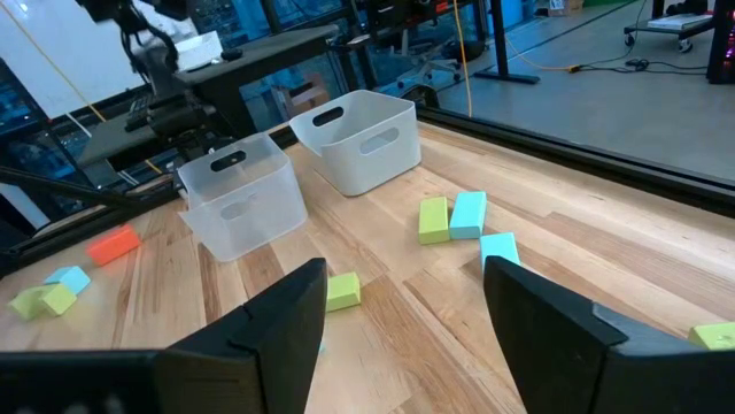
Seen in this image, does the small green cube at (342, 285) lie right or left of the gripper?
left
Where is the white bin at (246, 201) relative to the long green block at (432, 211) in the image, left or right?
left
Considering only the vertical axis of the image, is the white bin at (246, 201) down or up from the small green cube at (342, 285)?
up
